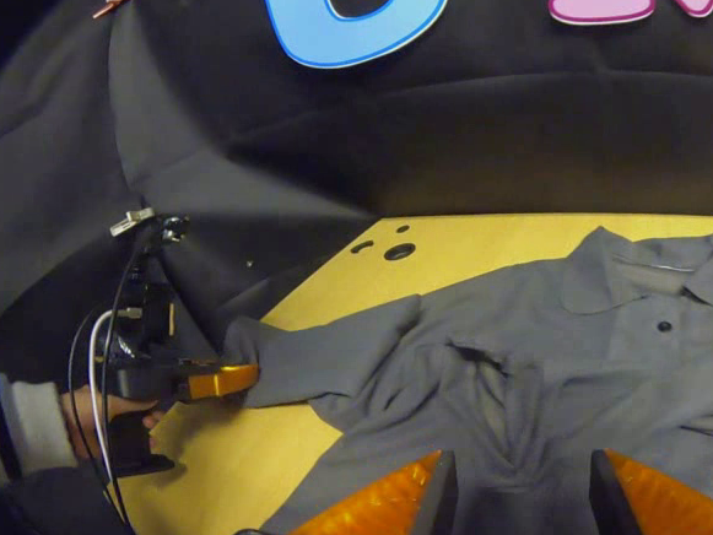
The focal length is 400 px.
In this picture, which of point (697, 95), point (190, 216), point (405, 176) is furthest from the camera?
point (190, 216)

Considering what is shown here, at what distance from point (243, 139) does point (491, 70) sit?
1.597 feet

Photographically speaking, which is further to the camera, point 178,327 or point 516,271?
point 178,327

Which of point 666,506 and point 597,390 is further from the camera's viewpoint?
point 597,390

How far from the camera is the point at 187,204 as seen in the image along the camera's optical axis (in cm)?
70.9

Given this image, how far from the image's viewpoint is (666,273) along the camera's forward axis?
0.333m

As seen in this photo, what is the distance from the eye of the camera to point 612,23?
0.288 meters

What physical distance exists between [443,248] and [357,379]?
30.8 centimetres

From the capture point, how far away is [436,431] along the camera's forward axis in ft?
0.968

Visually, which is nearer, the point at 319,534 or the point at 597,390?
the point at 319,534

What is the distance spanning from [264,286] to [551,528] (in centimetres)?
74.4

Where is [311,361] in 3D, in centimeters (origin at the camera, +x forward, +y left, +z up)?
(43.7, 5.7, -11.6)

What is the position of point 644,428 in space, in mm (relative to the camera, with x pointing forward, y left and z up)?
(196, -190, -131)

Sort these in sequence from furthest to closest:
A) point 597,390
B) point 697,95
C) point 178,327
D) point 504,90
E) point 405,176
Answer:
point 178,327
point 405,176
point 504,90
point 697,95
point 597,390

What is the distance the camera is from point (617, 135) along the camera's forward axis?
394mm

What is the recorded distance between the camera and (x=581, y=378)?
26.3 cm

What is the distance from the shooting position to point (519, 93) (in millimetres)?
428

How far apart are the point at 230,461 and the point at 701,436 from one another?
44.8 centimetres

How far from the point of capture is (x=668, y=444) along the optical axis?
18.0cm

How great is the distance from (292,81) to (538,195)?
45.0 centimetres

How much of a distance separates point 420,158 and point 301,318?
329 millimetres

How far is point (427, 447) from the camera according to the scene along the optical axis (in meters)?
0.283

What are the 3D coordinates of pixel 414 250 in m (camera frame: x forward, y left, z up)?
(0.636, -0.093, 0.030)
